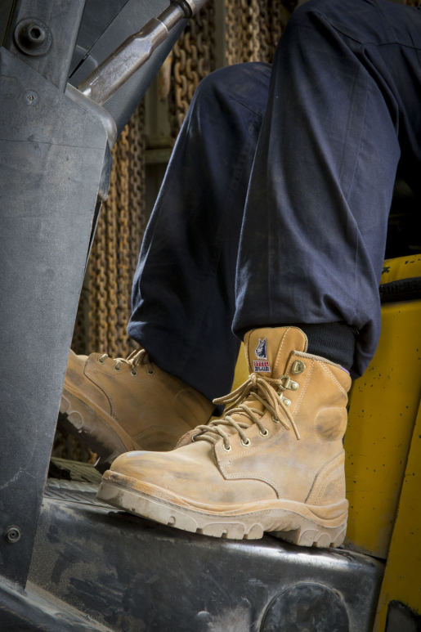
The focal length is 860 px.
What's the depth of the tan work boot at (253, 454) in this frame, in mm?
~1029 mm
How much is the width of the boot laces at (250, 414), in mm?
~67 mm
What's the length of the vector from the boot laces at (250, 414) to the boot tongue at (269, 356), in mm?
~74 mm
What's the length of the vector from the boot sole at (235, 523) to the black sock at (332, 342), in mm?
~254 mm
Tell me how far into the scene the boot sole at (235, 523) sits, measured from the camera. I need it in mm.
~988 mm
